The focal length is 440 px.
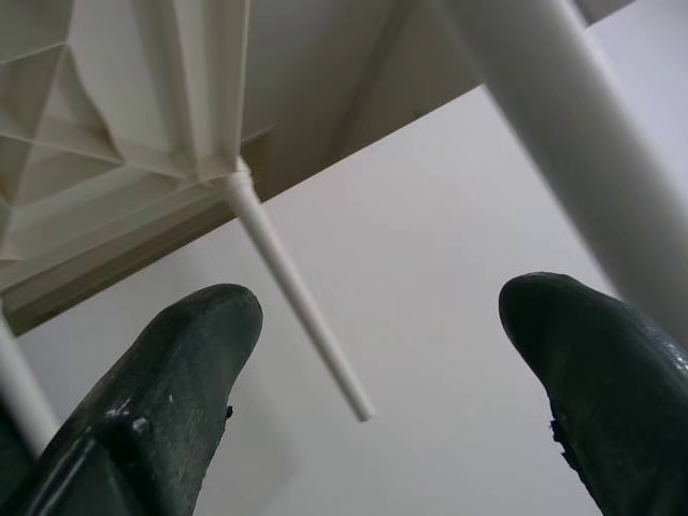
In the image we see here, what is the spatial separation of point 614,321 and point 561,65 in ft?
0.341

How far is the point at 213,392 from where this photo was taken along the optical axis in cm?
7.6

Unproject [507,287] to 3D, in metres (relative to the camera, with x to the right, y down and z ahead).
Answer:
(0.037, 0.008, 0.098)

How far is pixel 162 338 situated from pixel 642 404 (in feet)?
0.232

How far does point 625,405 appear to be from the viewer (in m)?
0.064

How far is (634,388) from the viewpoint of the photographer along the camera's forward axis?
0.063 meters

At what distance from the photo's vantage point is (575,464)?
2.87 inches

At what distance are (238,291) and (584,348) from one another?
0.219ft

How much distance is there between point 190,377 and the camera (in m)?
0.067

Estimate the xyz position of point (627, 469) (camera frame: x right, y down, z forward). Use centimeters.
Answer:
(4.1, 3.1, 6.3)

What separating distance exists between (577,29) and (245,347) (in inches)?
5.51

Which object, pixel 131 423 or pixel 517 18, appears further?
pixel 517 18

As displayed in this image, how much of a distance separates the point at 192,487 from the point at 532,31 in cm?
15.7

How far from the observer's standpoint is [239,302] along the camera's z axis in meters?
0.092

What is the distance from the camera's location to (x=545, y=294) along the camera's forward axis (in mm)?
87

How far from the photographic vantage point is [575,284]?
8.2cm

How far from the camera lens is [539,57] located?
0.467 ft

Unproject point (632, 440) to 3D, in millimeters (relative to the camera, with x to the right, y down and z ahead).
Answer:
(41, 27, 62)

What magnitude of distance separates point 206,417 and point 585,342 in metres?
0.066
